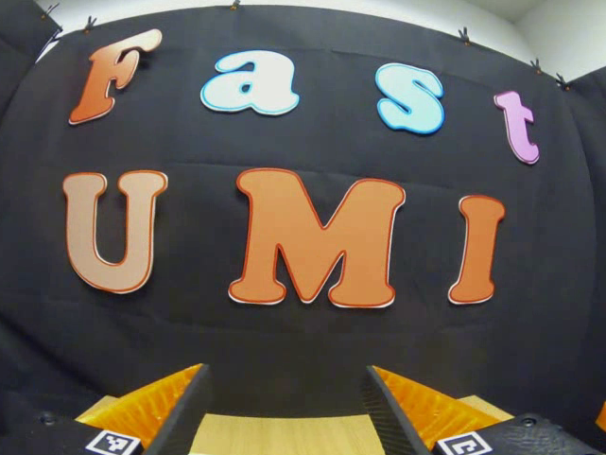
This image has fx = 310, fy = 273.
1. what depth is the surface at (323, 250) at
49.1 cm.
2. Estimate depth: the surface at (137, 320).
47.2 cm.
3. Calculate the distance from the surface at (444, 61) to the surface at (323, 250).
54.4 cm.
